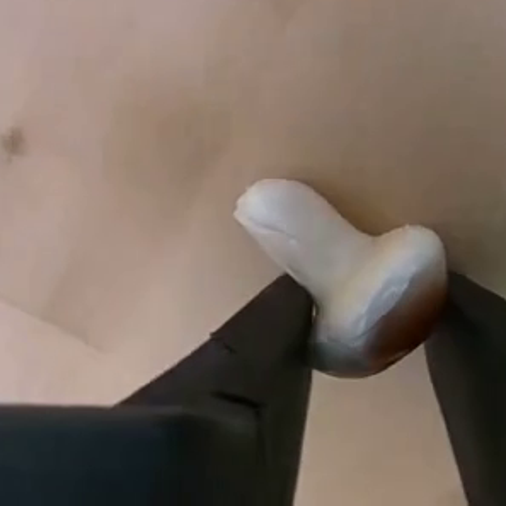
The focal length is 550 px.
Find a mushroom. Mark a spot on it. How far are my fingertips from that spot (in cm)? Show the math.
Where the fingertips would meet: at (369, 301), depth ≈ 11.0 cm
Mushroom: at (372, 276), depth ≈ 9.1 cm
Ahead = object depth - fingertip depth = 9.1 - 11.0 = -1.9 cm
Right of the fingertips ≈ -0.1 cm
Down from the fingertips ≈ -0.7 cm
Distance = √(ahead² + right² + down²) = √((-1.9)² + (-0.1)² + (-0.7)²) = 2.0 cm
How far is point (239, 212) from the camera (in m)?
0.10
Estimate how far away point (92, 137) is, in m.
0.10
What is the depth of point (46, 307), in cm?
11.6
